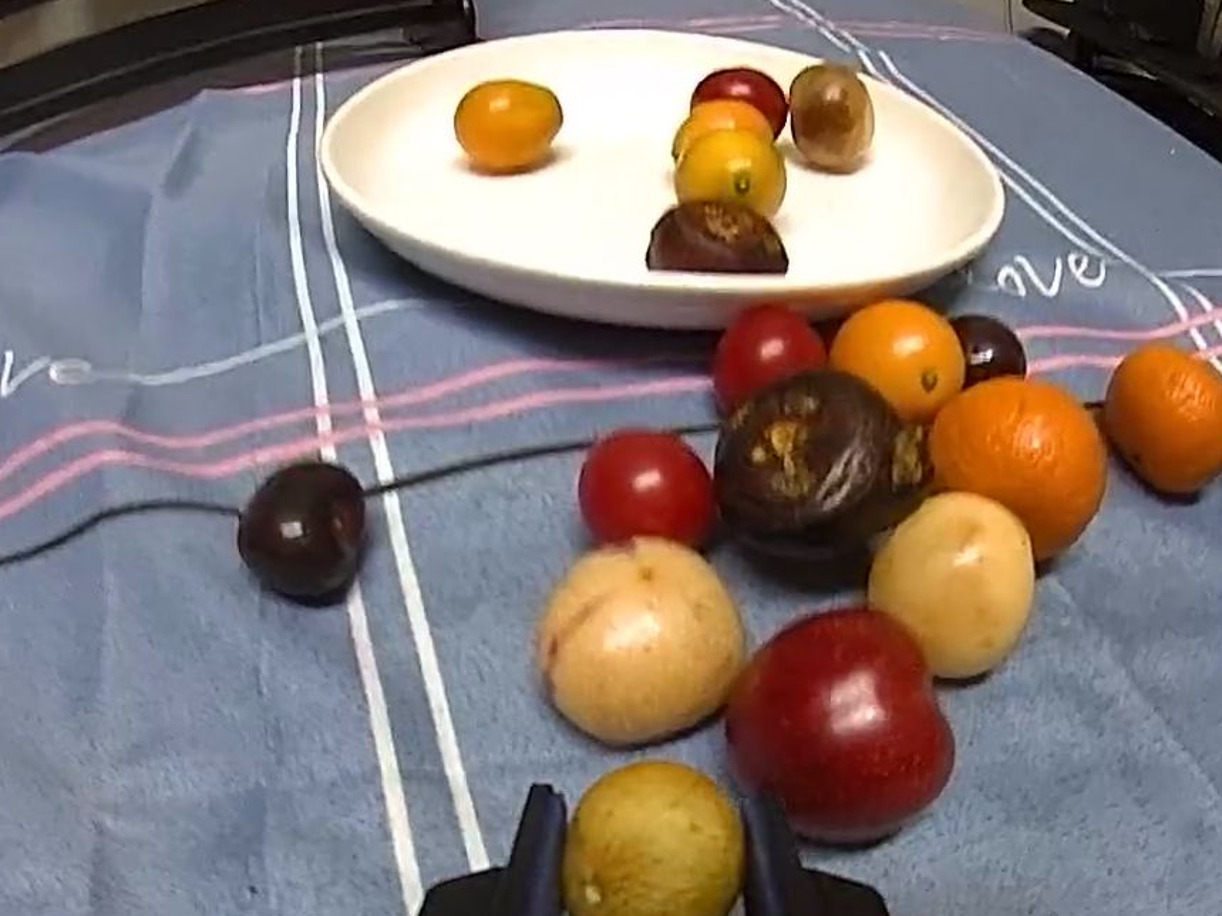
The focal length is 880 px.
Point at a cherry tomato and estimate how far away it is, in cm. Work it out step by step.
Pixel: (645, 481)
Opposite edges: (578, 486), (713, 490)
Size in the image = sqrt((713 - 578)**2 + (490 - 486)**2) = 135 px
Actual size ~ 2.9 cm
Distance = focal length * actual size / size in the image = 880 * 2.9 / 135 = 18.9 cm
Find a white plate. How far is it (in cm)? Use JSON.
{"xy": [581, 199], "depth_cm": 30.0}
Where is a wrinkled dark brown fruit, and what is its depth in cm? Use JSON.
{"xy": [700, 238], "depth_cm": 24.0}
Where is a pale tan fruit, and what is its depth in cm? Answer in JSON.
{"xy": [652, 861], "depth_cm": 10.9}
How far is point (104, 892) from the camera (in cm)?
13.5
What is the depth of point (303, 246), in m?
0.269
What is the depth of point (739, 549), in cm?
20.2
